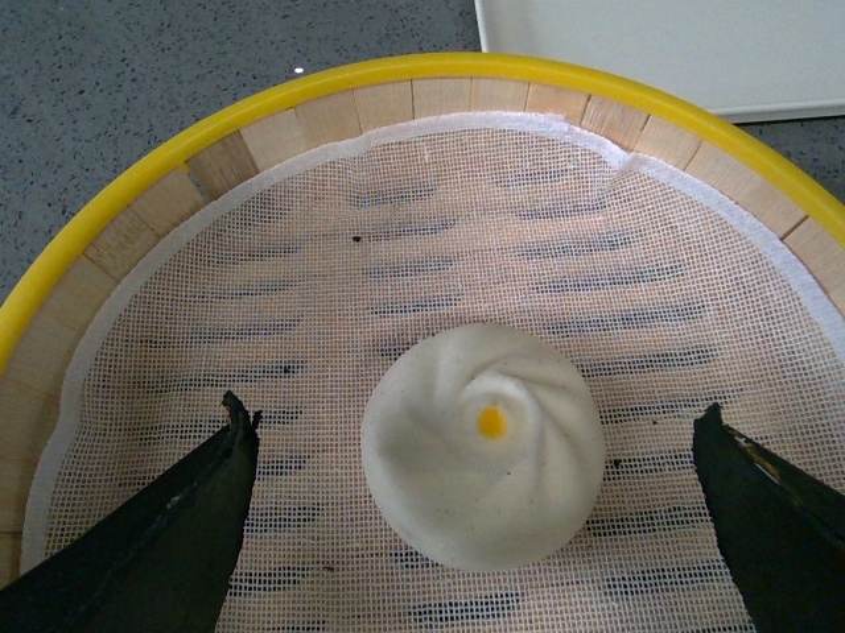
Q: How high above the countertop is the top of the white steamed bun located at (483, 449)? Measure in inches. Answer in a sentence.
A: It reaches 2.5 inches.
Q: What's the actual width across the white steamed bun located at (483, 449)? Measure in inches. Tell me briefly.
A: Something like 2.1 inches.
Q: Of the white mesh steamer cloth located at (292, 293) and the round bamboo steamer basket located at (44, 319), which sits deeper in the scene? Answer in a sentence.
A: The white mesh steamer cloth is more distant.
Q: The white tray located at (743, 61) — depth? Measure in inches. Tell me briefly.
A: Looks like 9.2 inches.
